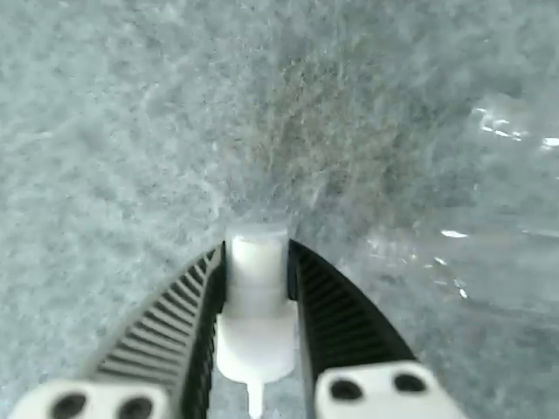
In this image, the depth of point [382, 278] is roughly 17.1 cm.
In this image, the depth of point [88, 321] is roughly 18.8 cm.
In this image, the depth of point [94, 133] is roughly 17.2 cm.
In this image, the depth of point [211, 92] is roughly 16.4 cm.
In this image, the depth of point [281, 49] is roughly 15.8 cm.
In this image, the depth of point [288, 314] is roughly 12.8 cm.
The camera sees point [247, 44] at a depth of 15.9 cm.
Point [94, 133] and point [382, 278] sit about 14.0 cm from each other.
